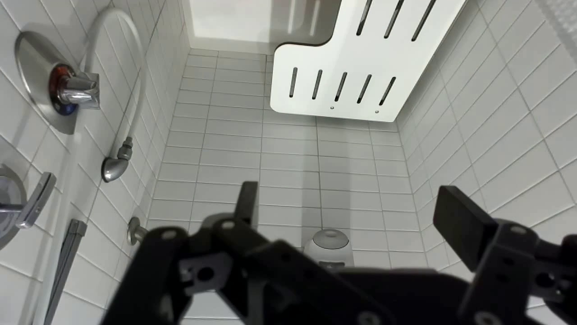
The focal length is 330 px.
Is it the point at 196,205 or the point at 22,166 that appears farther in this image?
the point at 196,205

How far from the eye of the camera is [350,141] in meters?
1.352

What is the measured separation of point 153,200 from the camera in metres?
1.166

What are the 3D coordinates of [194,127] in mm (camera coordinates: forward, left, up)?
(1380, 392, 147)

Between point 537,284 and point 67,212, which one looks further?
point 67,212

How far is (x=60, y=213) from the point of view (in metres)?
0.578

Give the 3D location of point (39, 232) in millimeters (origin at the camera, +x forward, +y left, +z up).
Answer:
(554, 417, -117)

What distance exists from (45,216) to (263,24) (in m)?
1.303

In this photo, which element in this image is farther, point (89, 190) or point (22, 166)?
point (89, 190)

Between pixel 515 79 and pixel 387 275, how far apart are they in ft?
2.818

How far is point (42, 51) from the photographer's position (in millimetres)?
546

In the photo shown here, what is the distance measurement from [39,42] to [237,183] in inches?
29.87

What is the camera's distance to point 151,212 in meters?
1.137

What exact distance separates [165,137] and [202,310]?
0.675 metres

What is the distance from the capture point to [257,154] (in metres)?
1.298

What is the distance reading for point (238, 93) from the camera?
59.10 inches

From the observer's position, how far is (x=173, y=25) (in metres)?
1.371

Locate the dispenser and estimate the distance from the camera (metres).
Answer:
(332,243), 0.955 metres
